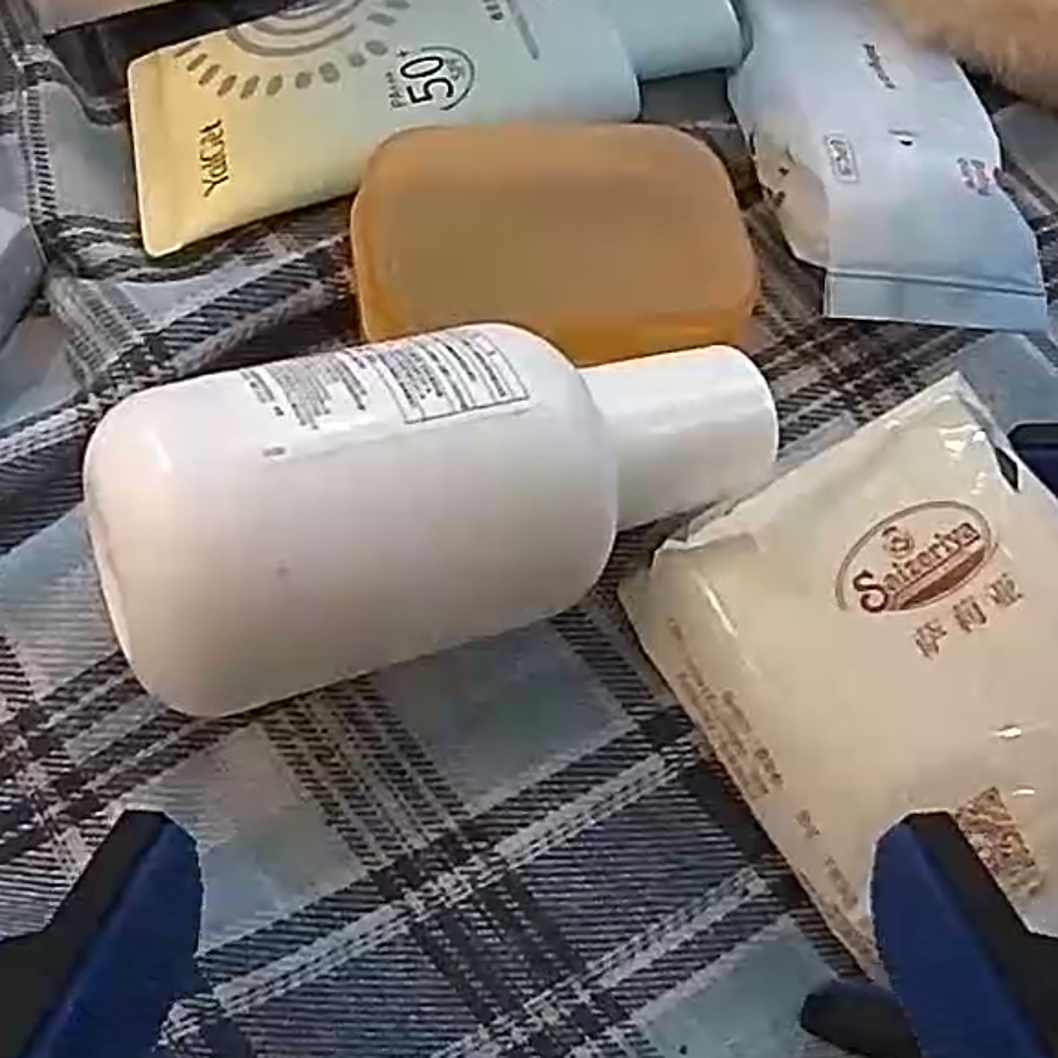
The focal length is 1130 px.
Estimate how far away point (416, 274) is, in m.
0.154
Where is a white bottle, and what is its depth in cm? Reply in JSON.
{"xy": [388, 507], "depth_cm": 12.1}
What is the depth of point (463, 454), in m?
0.125
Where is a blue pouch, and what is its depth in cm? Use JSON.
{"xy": [888, 171], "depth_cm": 16.3}
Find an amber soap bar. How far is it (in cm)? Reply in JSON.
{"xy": [557, 243], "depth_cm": 16.0}
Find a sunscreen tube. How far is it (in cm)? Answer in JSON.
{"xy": [388, 94], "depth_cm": 17.8}
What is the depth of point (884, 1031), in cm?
13.3
